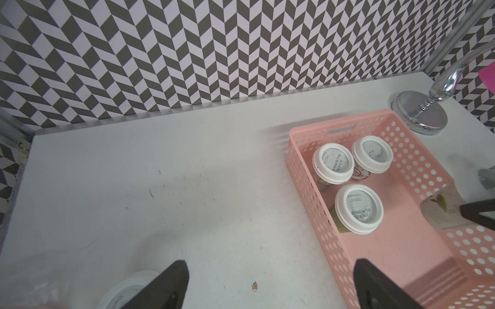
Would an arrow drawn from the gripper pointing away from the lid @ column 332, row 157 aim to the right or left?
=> left
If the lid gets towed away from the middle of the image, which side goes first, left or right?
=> right
